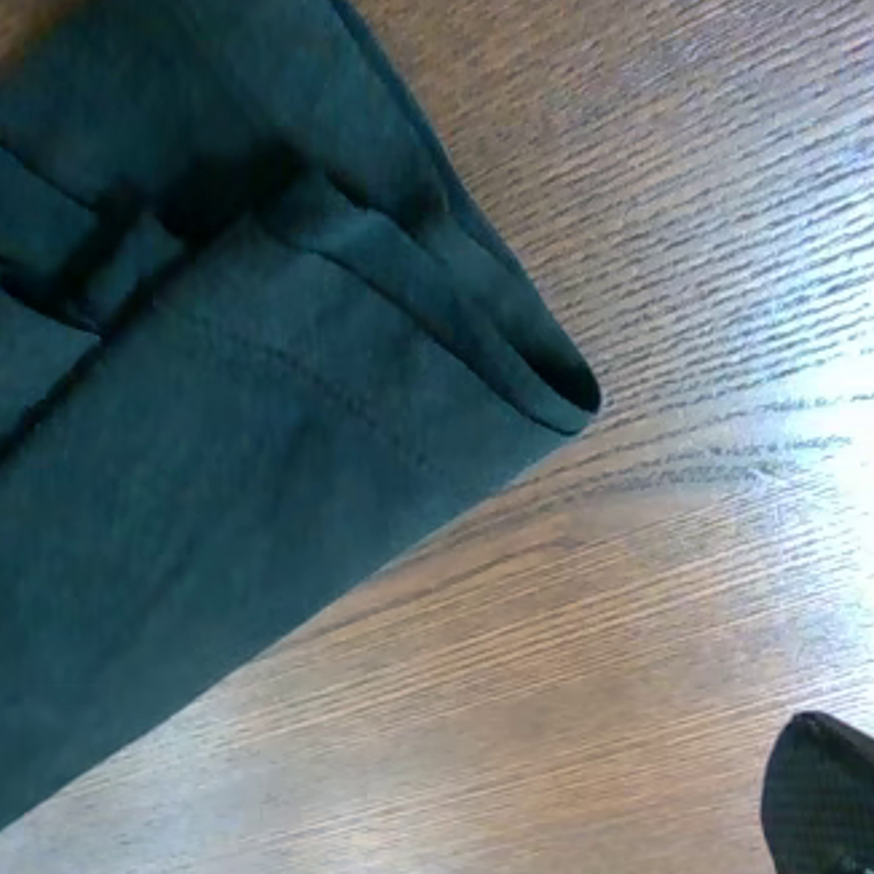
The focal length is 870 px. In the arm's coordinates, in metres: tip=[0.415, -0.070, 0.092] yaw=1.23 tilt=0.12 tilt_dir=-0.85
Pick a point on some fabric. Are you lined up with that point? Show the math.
Fabric: pixel (127, 352)
Going straight down, the gripper lands at: (389, 381)
Offset right in the image ≈ -0.054 m
Offset up in the image ≈ 0.001 m
Image right, in the arm's axes = (cos(yaw), sin(yaw)) = (cos(1.23), sin(1.23)) = (0.334, 0.942)
Image up, in the arm's axes = (-sin(yaw), cos(yaw)) = (-0.942, 0.334)
Move = offset right × image right + offset up × image up = -0.054 × (0.334, 0.942) + 0.001 × (-0.942, 0.334) = (-0.019, -0.051) m
Target = tip + move = (0.415, -0.070) + (-0.019, -0.051) = (0.396, -0.121) m
Length of the move = √((-0.019)² + (-0.051)²) = 0.054 m
Lined up (within 0.02 m)? 0.054 ≥ 0.02, so no
